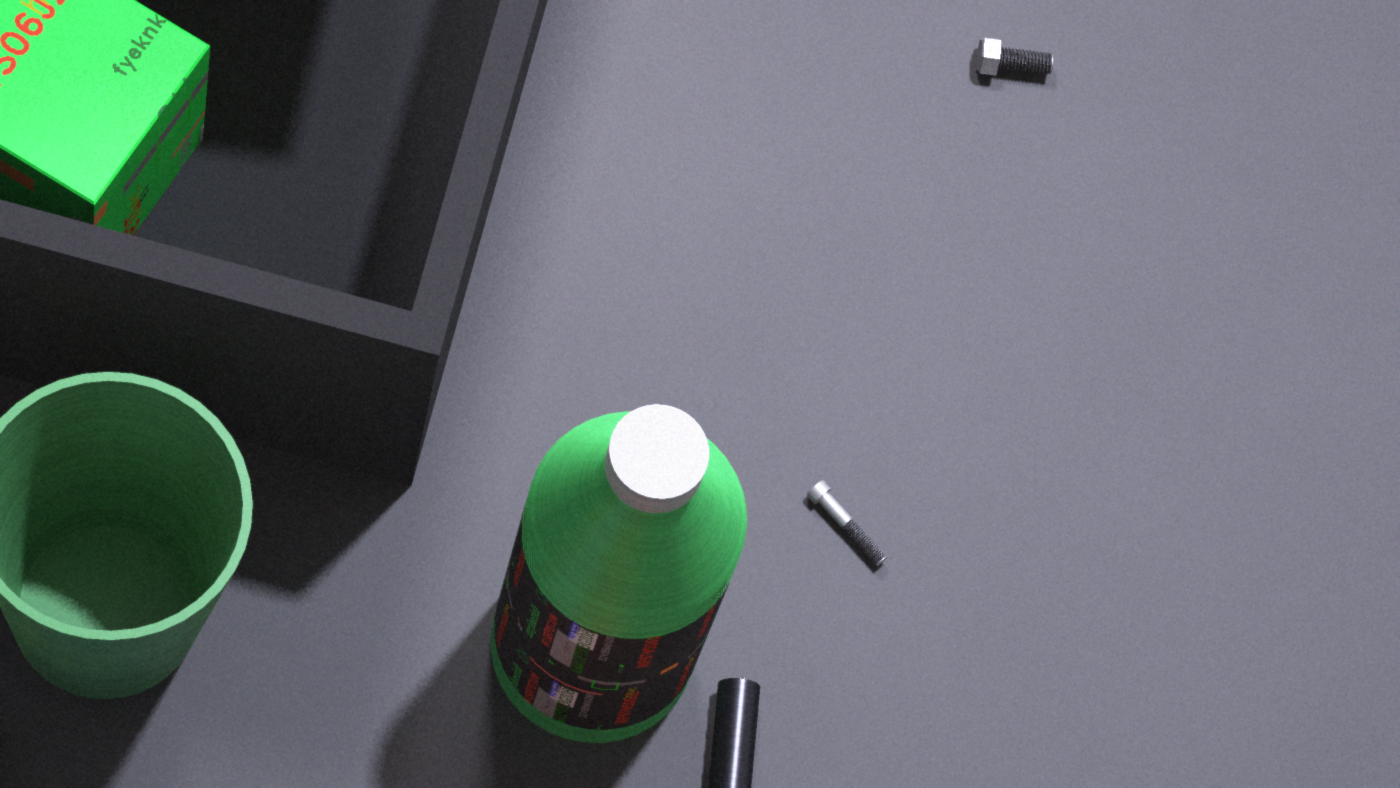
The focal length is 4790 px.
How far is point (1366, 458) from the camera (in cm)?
166.7
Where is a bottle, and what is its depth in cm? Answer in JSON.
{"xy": [617, 573], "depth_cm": 146.3}
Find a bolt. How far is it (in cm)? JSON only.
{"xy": [1010, 58], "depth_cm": 169.4}
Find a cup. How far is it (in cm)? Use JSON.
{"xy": [115, 528], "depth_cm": 159.4}
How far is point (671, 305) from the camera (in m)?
1.654
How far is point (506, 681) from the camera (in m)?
1.587
